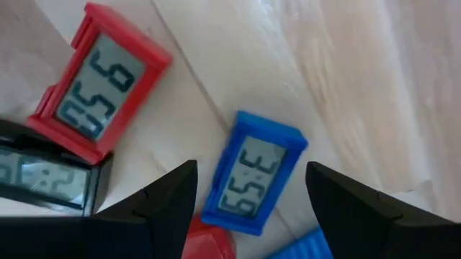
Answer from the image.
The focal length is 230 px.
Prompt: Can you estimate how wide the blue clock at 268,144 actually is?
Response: ~1.4 inches

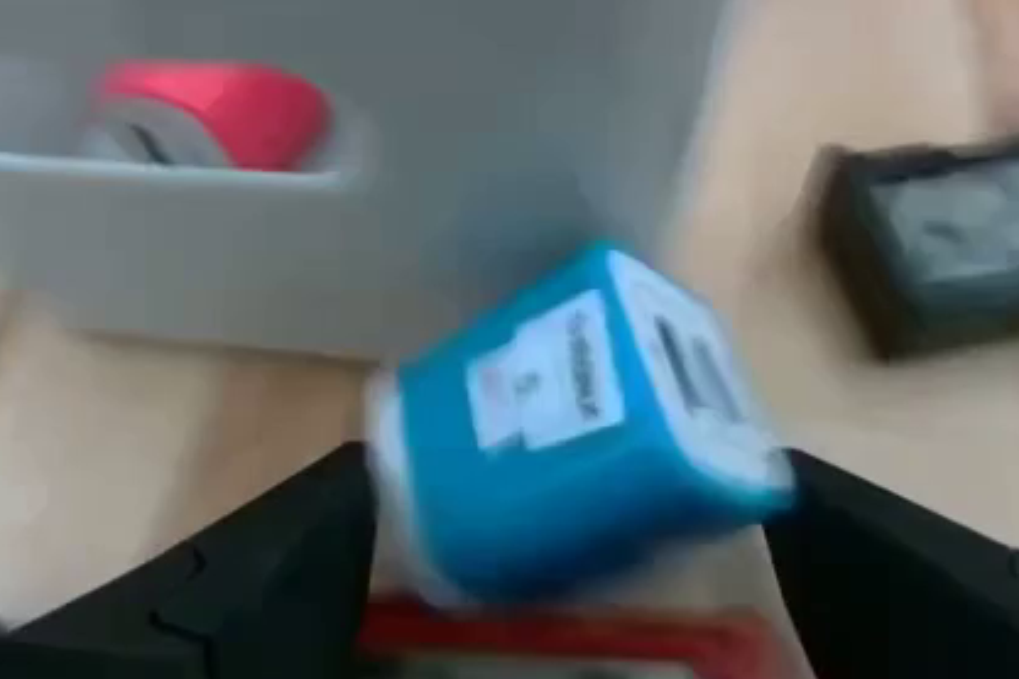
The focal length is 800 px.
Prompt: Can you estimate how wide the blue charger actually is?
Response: ~1.3 inches

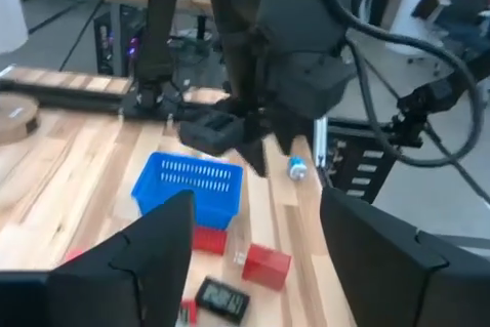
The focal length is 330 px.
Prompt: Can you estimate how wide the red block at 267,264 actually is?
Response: ~2.1 inches

